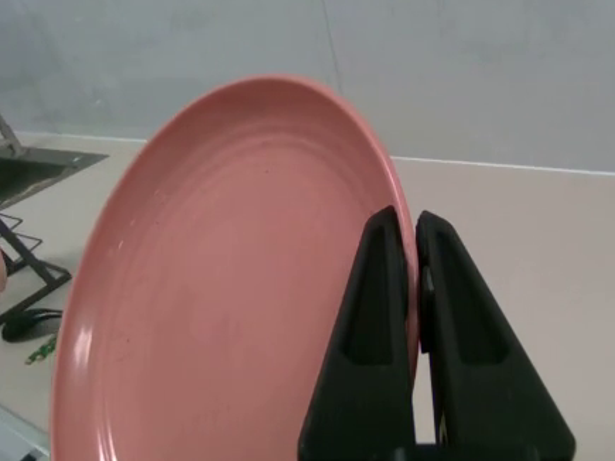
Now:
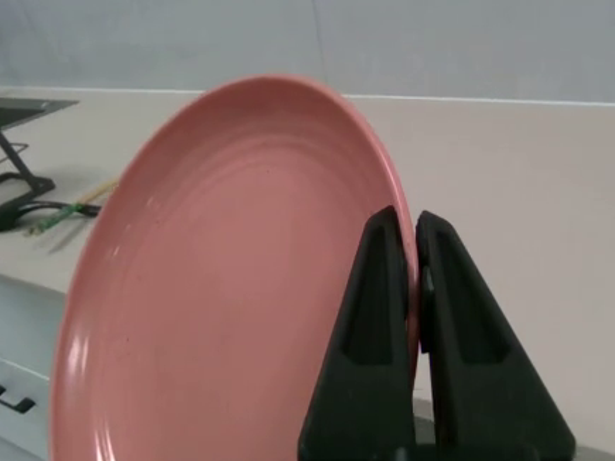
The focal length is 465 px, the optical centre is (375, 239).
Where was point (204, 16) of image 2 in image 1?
[222, 72]
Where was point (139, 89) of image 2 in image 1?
hidden
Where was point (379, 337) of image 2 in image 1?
on the gripper
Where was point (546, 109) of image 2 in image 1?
[594, 182]
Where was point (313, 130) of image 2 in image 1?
moved
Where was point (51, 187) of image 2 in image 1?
[65, 280]
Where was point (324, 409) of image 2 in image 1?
on the gripper
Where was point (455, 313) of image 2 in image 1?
on the gripper
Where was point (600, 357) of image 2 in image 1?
out of view
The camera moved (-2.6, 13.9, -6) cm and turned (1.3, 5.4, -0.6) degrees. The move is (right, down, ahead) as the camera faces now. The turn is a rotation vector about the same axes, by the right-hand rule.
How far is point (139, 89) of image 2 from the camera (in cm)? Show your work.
In image 1: hidden, so can't triangulate
Depth ≈ 105.0 cm
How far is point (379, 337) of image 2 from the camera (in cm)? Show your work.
In image 1: it moves with the camera, so can't triangulate
Depth ≈ 8.3 cm
